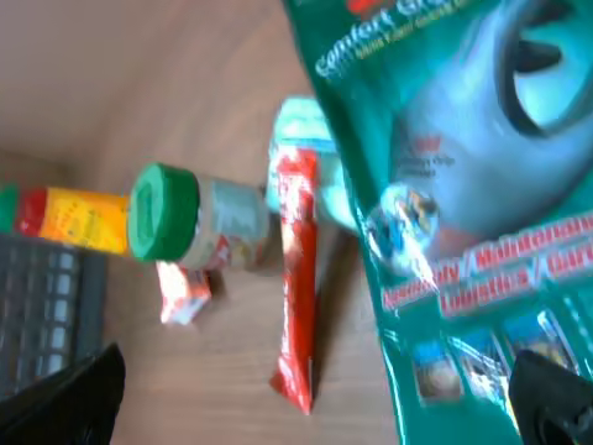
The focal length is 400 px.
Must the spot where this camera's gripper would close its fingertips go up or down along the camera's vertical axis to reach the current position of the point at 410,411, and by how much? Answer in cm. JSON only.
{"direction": "down", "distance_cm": 2.8}

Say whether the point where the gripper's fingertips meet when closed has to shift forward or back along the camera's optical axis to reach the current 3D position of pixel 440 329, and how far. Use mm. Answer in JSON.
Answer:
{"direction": "forward", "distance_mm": 36}

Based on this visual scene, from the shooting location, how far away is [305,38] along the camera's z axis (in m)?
0.23

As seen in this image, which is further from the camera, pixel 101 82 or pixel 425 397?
pixel 101 82

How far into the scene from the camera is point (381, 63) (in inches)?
7.30

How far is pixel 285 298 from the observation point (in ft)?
0.76

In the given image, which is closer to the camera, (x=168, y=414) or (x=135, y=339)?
(x=168, y=414)

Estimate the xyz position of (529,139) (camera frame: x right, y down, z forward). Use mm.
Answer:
(80, -29, 133)

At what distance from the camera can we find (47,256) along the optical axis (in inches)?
22.58

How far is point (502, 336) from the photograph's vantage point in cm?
11.8

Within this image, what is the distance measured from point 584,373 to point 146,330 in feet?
1.47

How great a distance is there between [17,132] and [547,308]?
1033mm

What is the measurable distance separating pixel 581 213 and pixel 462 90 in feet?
0.22

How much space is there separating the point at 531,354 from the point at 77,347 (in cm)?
61.3

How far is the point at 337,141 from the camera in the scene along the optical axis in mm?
189

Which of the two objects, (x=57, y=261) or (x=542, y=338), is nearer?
(x=542, y=338)

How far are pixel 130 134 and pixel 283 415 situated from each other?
561 millimetres

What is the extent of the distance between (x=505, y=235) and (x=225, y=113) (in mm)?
332

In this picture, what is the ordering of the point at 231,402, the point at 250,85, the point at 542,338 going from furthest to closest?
1. the point at 250,85
2. the point at 231,402
3. the point at 542,338

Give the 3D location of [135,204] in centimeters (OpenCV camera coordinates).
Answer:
(-11.0, -1.2, 28.1)

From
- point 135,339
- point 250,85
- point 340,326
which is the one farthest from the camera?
point 135,339

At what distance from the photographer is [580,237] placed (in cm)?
11.4

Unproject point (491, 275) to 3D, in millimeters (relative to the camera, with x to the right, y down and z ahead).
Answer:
(62, 17, 124)

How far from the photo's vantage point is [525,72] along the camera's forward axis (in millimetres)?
142

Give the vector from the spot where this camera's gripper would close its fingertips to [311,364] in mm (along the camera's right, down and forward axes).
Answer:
(5, 53, 152)

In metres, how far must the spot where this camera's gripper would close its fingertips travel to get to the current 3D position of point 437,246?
0.07

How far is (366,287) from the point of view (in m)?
0.23
